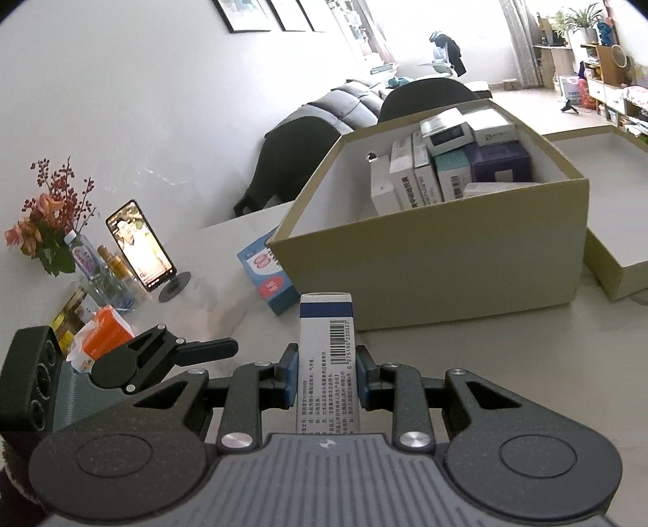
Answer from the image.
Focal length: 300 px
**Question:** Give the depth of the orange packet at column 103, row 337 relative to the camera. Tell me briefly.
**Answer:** Close to 41.7 centimeters.

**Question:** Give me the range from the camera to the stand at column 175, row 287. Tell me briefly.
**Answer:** Depth: 55.4 centimeters.

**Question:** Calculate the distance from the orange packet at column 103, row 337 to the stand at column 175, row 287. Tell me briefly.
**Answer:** ~18.3 centimeters

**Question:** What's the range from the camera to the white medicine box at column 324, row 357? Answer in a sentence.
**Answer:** It's about 12.1 centimeters away.

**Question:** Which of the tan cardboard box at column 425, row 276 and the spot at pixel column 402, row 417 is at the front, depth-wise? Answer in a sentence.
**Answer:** The spot at pixel column 402, row 417 is the nearer one.

